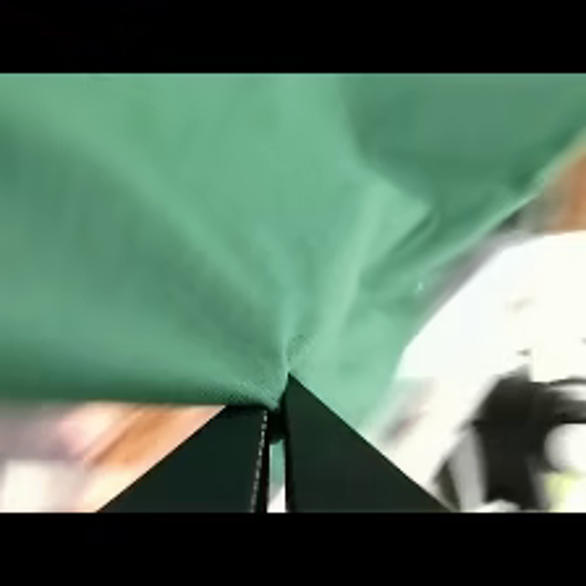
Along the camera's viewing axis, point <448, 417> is 0.659 m out.
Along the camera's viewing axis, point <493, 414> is 0.672 m out.
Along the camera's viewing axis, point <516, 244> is 0.759 m out.
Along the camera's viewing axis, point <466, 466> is 0.682 m out.
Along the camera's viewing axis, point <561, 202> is 0.697 m out.
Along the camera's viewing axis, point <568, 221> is 0.710 m out.
